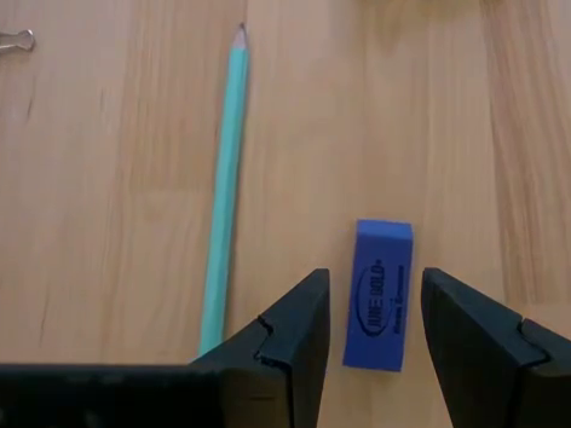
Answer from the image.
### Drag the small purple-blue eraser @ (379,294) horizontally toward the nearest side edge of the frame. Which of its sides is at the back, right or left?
Left.

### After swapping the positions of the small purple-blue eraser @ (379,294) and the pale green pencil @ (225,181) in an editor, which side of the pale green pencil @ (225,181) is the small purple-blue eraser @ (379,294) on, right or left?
Left.

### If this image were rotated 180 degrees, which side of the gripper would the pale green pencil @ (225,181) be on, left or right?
Right.

